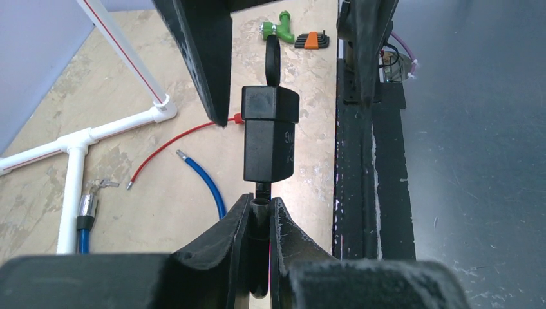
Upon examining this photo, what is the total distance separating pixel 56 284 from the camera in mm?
32

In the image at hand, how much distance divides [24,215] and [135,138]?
0.235 m

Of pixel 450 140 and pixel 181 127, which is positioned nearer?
pixel 450 140

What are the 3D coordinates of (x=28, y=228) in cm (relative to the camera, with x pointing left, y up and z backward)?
(44.6, -12.9, -48.9)

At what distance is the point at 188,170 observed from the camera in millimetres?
507

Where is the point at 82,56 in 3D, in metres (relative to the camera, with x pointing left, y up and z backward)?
(0.528, 0.273, -0.742)

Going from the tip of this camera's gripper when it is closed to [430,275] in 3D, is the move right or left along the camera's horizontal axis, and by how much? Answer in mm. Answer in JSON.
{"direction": "right", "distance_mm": 27}

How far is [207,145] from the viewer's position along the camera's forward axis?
20.86 inches

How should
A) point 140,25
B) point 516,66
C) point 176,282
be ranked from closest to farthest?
point 176,282
point 516,66
point 140,25

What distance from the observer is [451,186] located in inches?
16.52

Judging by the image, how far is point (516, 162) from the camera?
42.5 cm

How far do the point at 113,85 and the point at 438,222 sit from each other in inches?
28.71

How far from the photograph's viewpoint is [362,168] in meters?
0.457

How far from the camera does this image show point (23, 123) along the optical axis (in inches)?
26.04

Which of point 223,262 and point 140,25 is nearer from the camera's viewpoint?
point 223,262

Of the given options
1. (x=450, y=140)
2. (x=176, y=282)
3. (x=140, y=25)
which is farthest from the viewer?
(x=140, y=25)

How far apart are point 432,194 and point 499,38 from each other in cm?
40.0

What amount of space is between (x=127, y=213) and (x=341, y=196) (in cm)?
36.6

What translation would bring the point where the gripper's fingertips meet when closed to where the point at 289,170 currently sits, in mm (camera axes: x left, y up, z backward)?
(-14, 17, -1)

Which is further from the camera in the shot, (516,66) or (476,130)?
(516,66)

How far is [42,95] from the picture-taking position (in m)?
0.687

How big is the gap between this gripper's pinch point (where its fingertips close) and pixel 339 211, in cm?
30.4

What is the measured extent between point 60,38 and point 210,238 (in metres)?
0.933

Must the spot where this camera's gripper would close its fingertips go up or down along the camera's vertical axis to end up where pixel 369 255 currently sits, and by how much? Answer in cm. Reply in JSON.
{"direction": "down", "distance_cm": 11.4}

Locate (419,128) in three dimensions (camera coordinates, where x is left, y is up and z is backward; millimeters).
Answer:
(-247, 50, -479)

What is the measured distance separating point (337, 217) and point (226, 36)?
13.11 inches

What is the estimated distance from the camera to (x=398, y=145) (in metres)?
0.467
